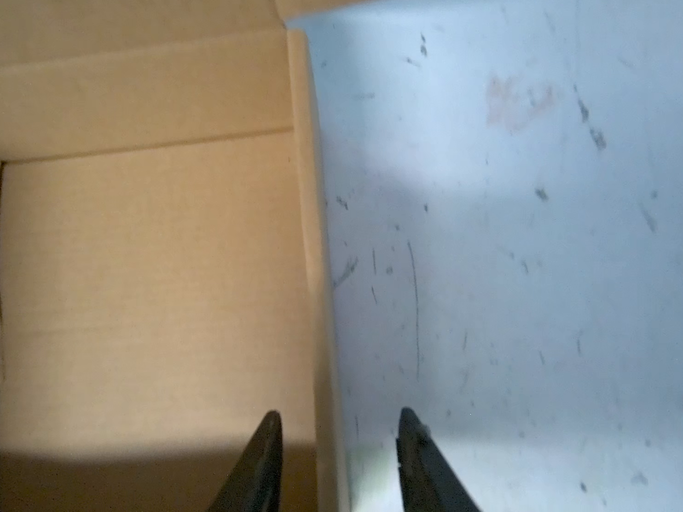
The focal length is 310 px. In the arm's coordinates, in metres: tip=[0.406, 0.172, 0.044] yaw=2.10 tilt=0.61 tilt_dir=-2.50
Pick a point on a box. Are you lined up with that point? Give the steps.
Box: at (108, 288)
Going straight down, the gripper lands at: (339, 392)
Error right in the picture ≈ -0.103 m
Error up in the picture ≈ 0.038 m
Picture right, in the arm's axes = (cos(yaw), sin(yaw)) = (cos(2.10), sin(2.10)) = (-0.505, 0.863)
Picture up, in the arm's axes = (-sin(yaw), cos(yaw)) = (-0.863, -0.505)
Move = error right × picture right + error up × picture up = -0.103 × (-0.505, 0.863) + 0.038 × (-0.863, -0.505) = (0.019, -0.108) m
Target = tip + move = (0.406, 0.172) + (0.019, -0.108) = (0.425, 0.064) m
Length of the move = √(0.019² + (-0.108)²) = 0.110 m
Lined up (within 0.02 m)? 0.110 ≥ 0.02, so no
